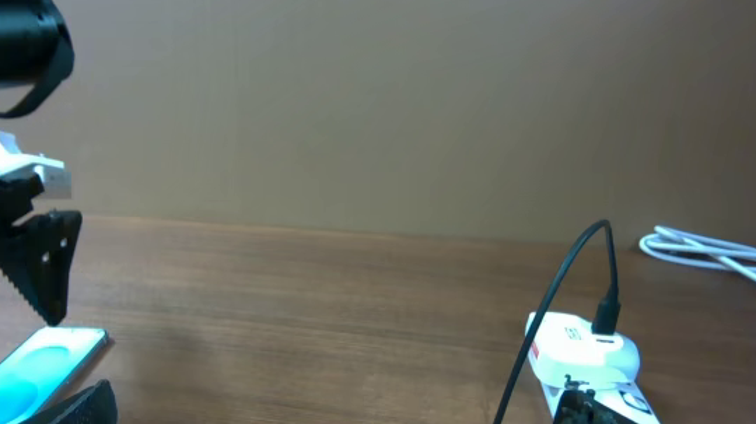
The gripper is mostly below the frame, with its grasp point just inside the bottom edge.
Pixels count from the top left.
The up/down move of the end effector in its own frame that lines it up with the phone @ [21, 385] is 17 cm down.
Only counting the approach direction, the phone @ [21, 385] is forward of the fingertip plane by 20 cm.
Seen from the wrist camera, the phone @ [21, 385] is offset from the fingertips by 24 cm to the left.
